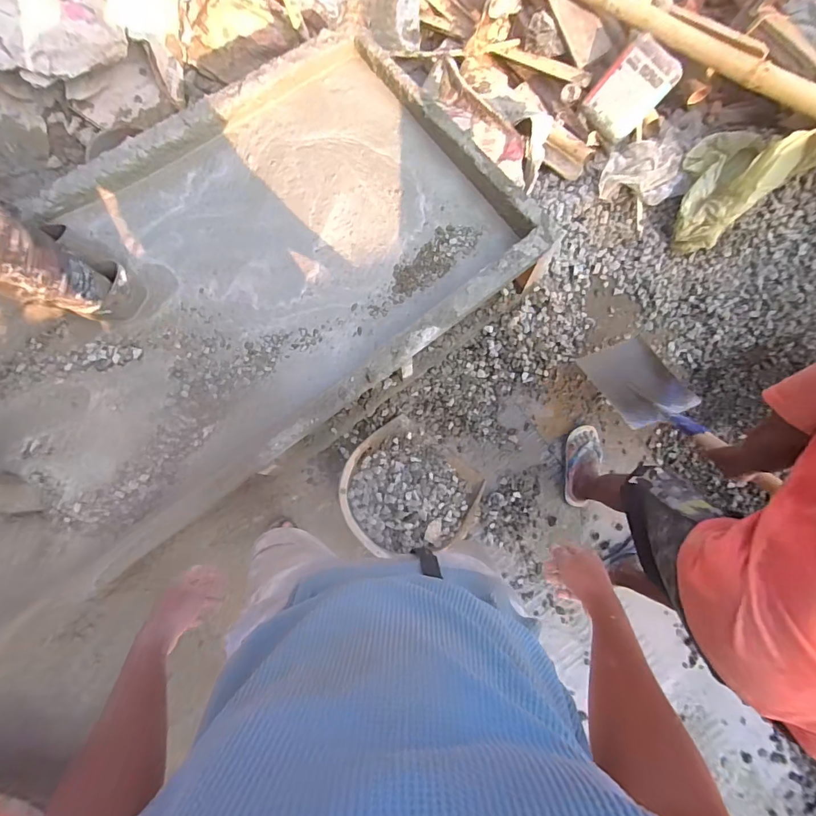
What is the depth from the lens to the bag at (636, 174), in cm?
143.9
